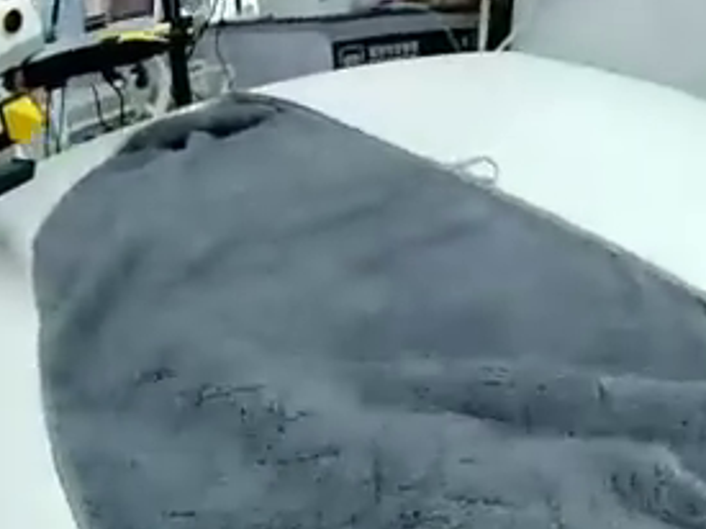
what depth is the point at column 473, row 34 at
2553 millimetres
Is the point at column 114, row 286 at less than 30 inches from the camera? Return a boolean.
true
